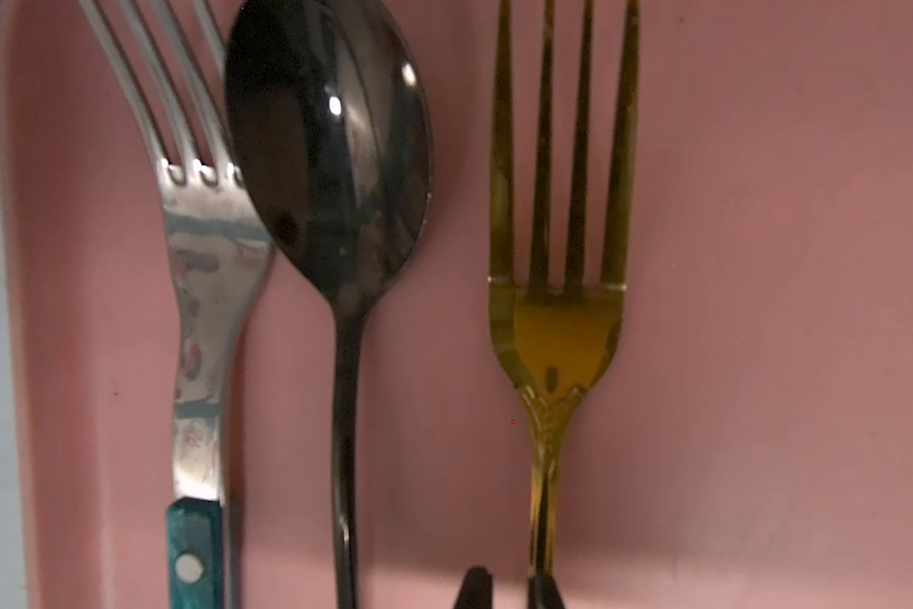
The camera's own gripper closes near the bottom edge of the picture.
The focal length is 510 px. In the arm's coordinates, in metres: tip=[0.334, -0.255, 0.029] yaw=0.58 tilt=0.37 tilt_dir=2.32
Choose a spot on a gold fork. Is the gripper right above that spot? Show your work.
Gold fork: pixel (562, 330)
Spot straight below the gripper: (517, 545)
Gap right in the image ~ 0.009 m
Gap up in the image ~ 0.044 m
Image right, in the arm's axes = (cos(yaw), sin(yaw)) = (cos(0.58), sin(0.58)) = (0.836, 0.548)
Image up, in the arm's axes = (-sin(yaw), cos(yaw)) = (-0.548, 0.836)
Move = gap right * image right + gap up * image up = 0.009 * (0.836, 0.548) + 0.044 * (-0.548, 0.836) = (-0.017, 0.042) m
Target = tip + move = (0.334, -0.255) + (-0.017, 0.042) = (0.317, -0.213) m
Distance to move = sqrt((-0.017)**2 + 0.042**2) = 0.045 m
Lined up (within 0.02 m)? 0.045 >= 0.02, so no
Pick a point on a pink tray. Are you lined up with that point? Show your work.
Pink tray: pixel (899, 252)
Spot straight below the gripper: (517, 545)
Gap right in the image ~ 0.072 m
Gap up in the image ~ 0.058 m
Image right, in the arm's axes = (cos(yaw), sin(yaw)) = (cos(0.58), sin(0.58)) = (0.836, 0.548)
Image up, in the arm's axes = (-sin(yaw), cos(yaw)) = (-0.548, 0.836)
Move = gap right * image right + gap up * image up = 0.072 * (0.836, 0.548) + 0.058 * (-0.548, 0.836) = (0.028, 0.088) m
Target = tip + move = (0.334, -0.255) + (0.028, 0.088) = (0.362, -0.167) m
Distance to move = sqrt(0.028**2 + 0.088**2) = 0.092 m
Lined up (within 0.02 m)? 0.092 >= 0.02, so no
